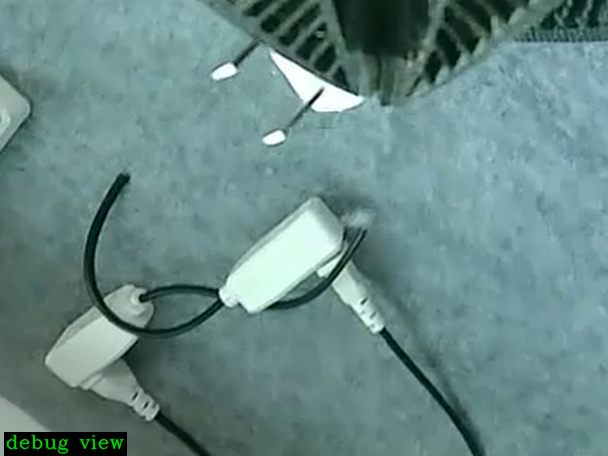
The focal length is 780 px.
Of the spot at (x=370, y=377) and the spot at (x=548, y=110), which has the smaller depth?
the spot at (x=548, y=110)
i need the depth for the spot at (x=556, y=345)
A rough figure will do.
33 cm
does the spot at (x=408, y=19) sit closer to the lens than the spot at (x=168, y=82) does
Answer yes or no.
yes
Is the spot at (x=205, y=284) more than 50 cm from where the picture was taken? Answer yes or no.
no
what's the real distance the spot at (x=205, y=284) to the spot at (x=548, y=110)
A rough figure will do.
16 cm
